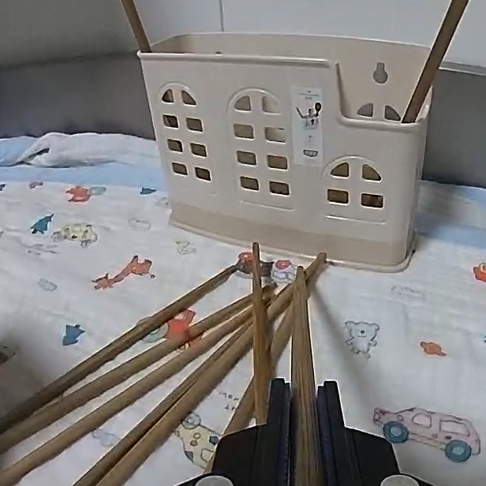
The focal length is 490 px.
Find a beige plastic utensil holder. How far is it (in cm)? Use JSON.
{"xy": [289, 147], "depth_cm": 29.6}
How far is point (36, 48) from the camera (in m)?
0.47
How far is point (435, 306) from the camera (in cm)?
30.2
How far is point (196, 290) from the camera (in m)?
0.32
